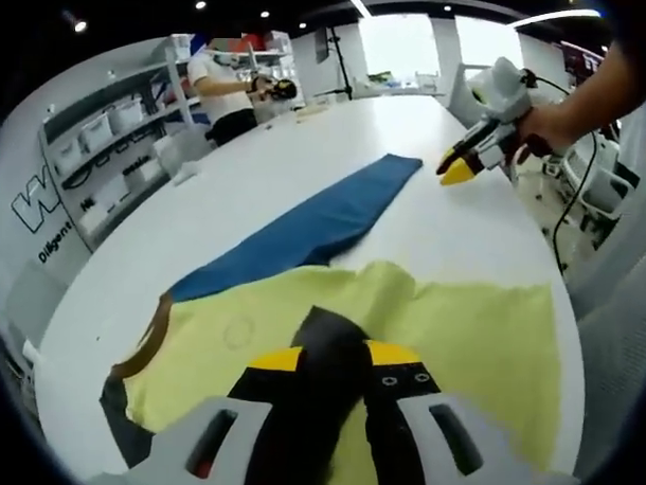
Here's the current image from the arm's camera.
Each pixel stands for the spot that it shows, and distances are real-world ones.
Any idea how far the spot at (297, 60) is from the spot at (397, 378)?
5630 mm
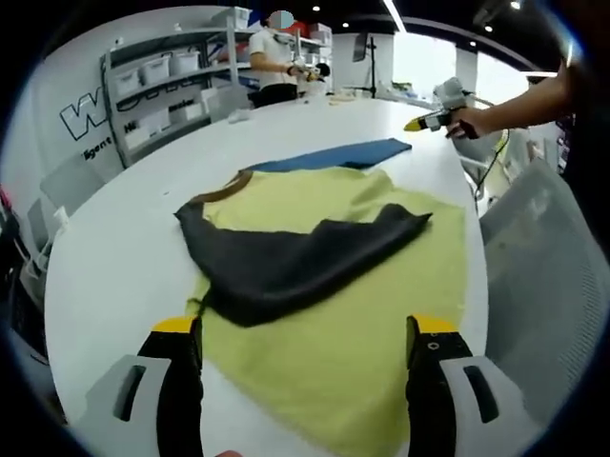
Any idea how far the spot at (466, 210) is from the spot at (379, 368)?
302 mm
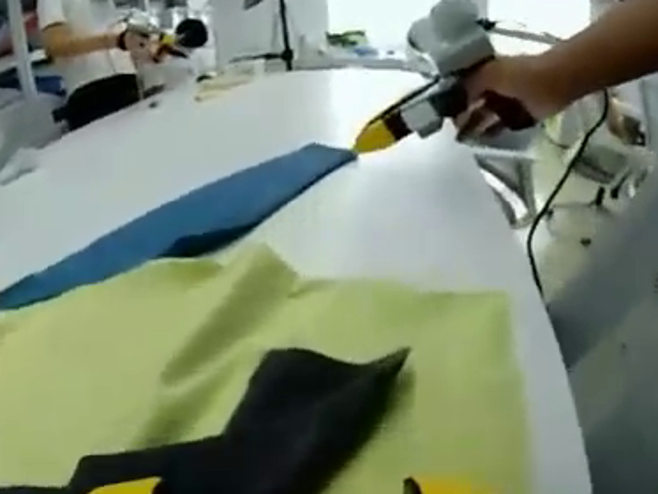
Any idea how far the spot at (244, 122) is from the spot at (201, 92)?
716 mm
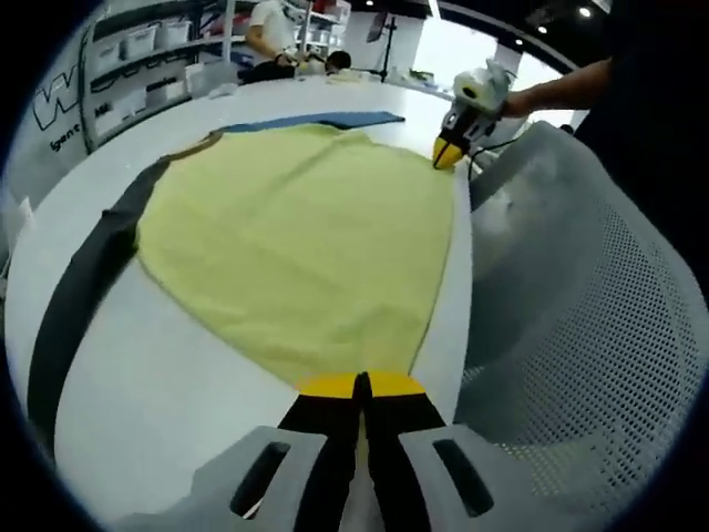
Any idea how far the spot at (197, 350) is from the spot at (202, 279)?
53 mm
